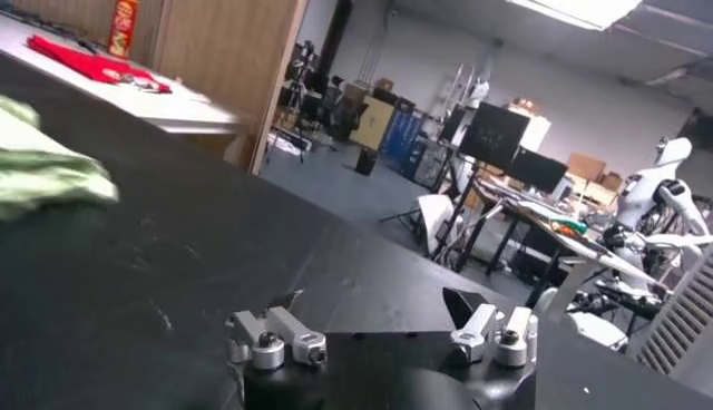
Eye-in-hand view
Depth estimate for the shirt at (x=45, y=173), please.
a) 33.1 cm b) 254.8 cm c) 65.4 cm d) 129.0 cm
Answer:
a
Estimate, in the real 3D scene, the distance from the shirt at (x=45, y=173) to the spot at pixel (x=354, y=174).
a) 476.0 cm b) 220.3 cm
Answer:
a
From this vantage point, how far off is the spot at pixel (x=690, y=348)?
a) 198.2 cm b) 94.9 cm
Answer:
b
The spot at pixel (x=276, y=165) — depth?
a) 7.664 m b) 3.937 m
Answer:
b
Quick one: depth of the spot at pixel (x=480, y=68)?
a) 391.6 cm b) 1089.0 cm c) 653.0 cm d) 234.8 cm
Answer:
c
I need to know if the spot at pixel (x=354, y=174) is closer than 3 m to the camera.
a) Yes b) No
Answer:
b
